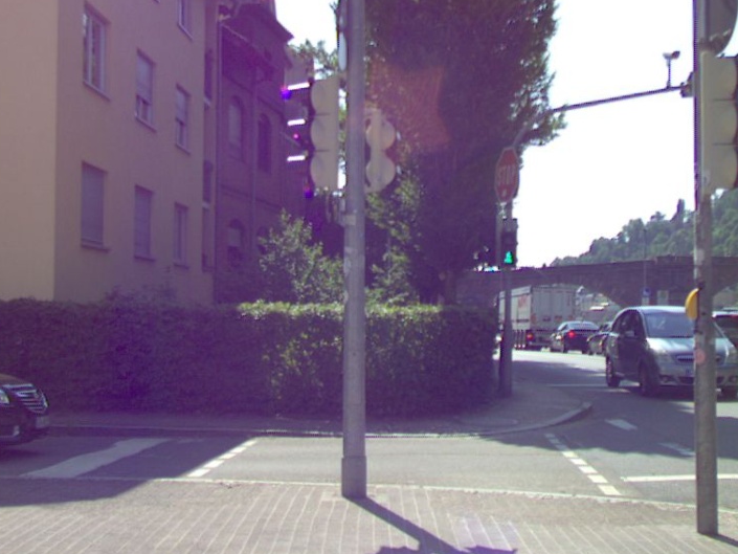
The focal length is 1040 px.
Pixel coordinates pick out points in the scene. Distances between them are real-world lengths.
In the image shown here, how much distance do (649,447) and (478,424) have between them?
10.2 ft

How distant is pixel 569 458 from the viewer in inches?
449

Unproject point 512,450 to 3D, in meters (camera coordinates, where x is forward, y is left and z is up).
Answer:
(12.15, -1.65, -1.95)

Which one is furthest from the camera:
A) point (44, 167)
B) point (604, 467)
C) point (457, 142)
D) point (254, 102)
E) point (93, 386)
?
point (254, 102)

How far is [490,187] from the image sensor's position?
1970cm

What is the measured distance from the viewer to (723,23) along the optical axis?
6.85 meters

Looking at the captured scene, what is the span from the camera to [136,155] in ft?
70.1

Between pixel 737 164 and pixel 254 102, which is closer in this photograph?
pixel 737 164

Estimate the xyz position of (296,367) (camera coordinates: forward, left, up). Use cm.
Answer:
(1582, 110, -133)

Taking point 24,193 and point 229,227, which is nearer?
point 24,193

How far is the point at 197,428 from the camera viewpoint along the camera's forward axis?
542 inches

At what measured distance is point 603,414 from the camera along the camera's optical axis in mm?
16055

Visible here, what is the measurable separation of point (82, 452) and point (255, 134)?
21.5m

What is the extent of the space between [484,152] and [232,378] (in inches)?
281

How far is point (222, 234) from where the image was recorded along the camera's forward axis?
96.4ft

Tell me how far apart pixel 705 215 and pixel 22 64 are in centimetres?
1305

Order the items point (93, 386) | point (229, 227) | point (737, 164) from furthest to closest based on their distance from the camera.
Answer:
point (229, 227) → point (93, 386) → point (737, 164)

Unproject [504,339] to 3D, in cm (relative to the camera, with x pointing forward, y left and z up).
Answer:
(1703, -217, -99)

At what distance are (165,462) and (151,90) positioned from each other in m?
13.6

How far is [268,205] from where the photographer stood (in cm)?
3376

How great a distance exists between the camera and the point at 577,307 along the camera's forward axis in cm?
5869

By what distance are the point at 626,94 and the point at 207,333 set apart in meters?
7.84

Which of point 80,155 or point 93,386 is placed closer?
point 93,386
